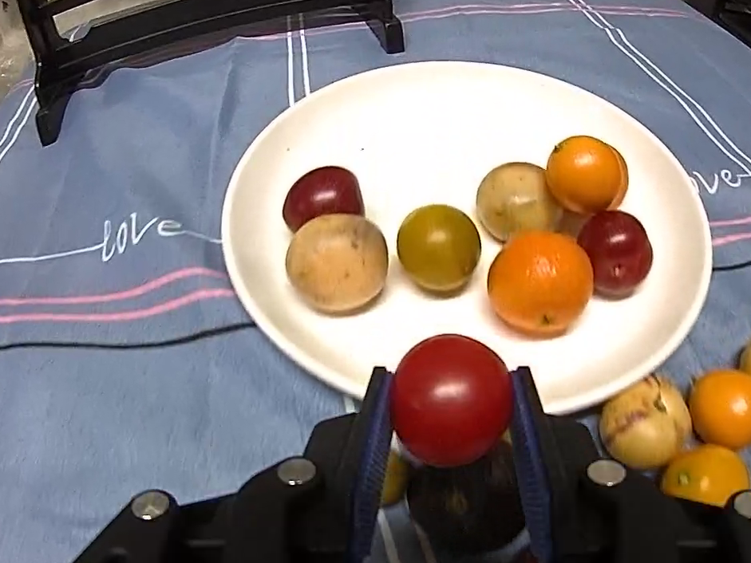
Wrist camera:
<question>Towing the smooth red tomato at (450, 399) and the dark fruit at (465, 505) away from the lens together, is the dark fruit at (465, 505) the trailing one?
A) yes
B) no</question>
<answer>B) no</answer>
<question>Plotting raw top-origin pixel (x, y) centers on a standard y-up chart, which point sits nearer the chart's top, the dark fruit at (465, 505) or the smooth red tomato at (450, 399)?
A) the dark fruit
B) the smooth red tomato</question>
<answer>A) the dark fruit</answer>
